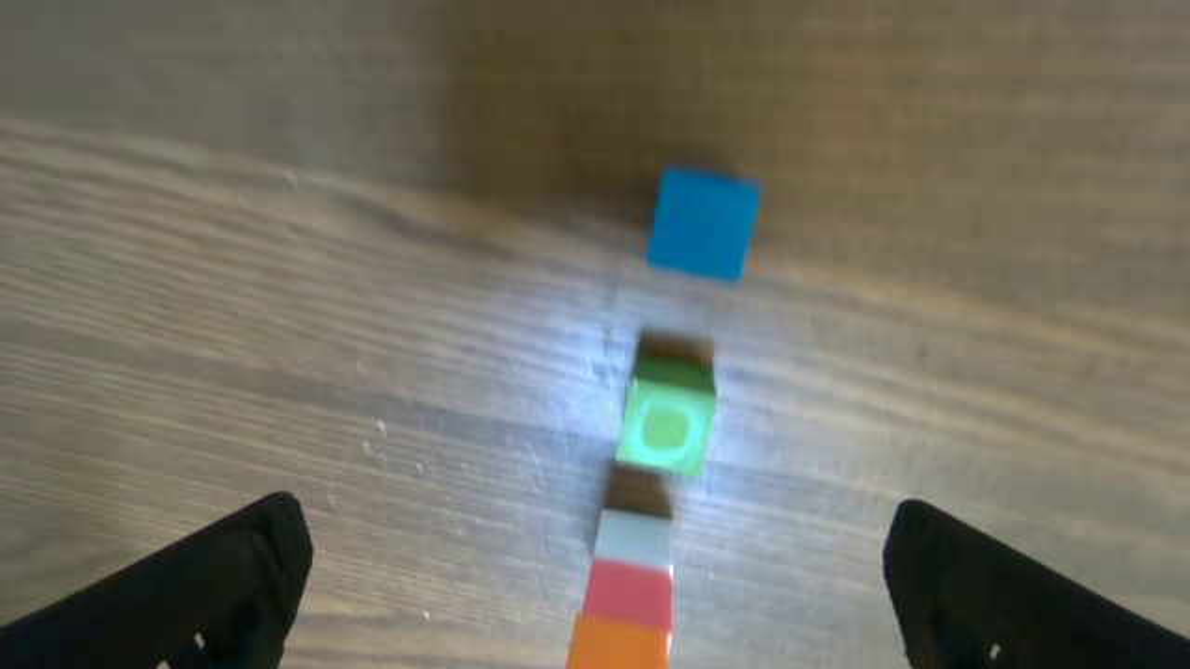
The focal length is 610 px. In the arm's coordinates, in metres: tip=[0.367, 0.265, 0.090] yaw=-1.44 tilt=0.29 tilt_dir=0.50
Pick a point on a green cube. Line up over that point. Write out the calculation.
Green cube: at (672, 391)
Spot straight below the gripper: (627, 380)
Gap right in the picture ≈ 0.013 m
Gap up in the picture ≈ -0.001 m
Picture right, in the arm's axes = (cos(yaw), sin(yaw)) = (cos(-1.44), sin(-1.44)) = (0.130, -0.991)
Picture up, in the arm's axes = (-sin(yaw), cos(yaw)) = (0.991, 0.130)
Move = gap right · picture right + gap up · picture up = 0.013 · (0.130, -0.991) + (-0.001) · (0.991, 0.130) = (0.001, -0.013) m
Goal = tip + move = (0.367, 0.265) + (0.001, -0.013) = (0.368, 0.252) m
Length of the move = √(0.001² + (-0.013)²) = 0.013 m
Lined up before the move (within 0.02 m)? 0.013 < 0.02, so yes
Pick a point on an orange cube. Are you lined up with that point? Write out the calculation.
Orange cube: at (605, 634)
Spot straight below the gripper: (627, 380)
Gap right in the picture ≈ -0.002 m
Gap up in the picture ≈ -0.059 m
Picture right, in the arm's axes = (cos(yaw), sin(yaw)) = (cos(-1.44), sin(-1.44)) = (0.130, -0.991)
Picture up, in the arm's axes = (-sin(yaw), cos(yaw)) = (0.991, 0.130)
Move = gap right · picture right + gap up · picture up = -0.002 · (0.130, -0.991) + (-0.059) · (0.991, 0.130) = (-0.059, -0.006) m
Goal = tip + move = (0.367, 0.265) + (-0.059, -0.006) = (0.308, 0.259) m
Length of the move = √((-0.059)² + (-0.006)²) = 0.059 m
Lined up (within 0.02 m)? 0.059 ≥ 0.02, so no
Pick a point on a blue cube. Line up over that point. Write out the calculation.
Blue cube: at (709, 203)
Spot straight below the gripper: (627, 380)
Gap right in the picture ≈ 0.020 m
Gap up in the picture ≈ 0.053 m
Picture right, in the arm's axes = (cos(yaw), sin(yaw)) = (cos(-1.44), sin(-1.44)) = (0.130, -0.991)
Picture up, in the arm's axes = (-sin(yaw), cos(yaw)) = (0.991, 0.130)
Move = gap right · picture right + gap up · picture up = 0.020 · (0.130, -0.991) + 0.053 · (0.991, 0.130) = (0.055, -0.013) m
Goal = tip + move = (0.367, 0.265) + (0.055, -0.013) = (0.422, 0.252) m
Length of the move = √(0.055² + (-0.013)²) = 0.057 m
Lined up before the move (within 0.02 m)? 0.057 ≥ 0.02, so no
